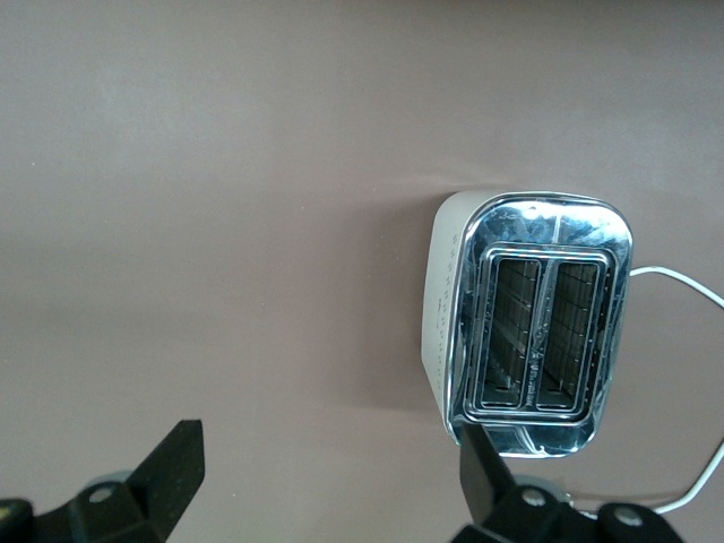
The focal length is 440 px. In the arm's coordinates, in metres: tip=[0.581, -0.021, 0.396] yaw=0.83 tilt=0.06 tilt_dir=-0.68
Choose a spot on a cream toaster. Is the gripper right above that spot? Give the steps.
Cream toaster: pixel (532, 329)
Going straight down, the gripper lands at: (352, 264)
Offset right in the picture: about 0.163 m
Offset up in the picture: about -0.033 m
Picture right, in the arm's axes = (cos(yaw), sin(yaw)) = (cos(0.83), sin(0.83)) = (0.675, 0.738)
Picture up, in the arm's axes = (-sin(yaw), cos(yaw)) = (-0.738, 0.675)
Move = offset right * picture right + offset up * picture up = 0.163 * (0.675, 0.738) + (-0.033) * (-0.738, 0.675) = (0.134, 0.098) m
New position = tip + move = (0.581, -0.021) + (0.134, 0.098) = (0.715, 0.077) m
Distance to move = sqrt(0.134^2 + 0.098^2) = 0.166 m
Lined up (within 0.02 m)? 0.166 >= 0.02, so no
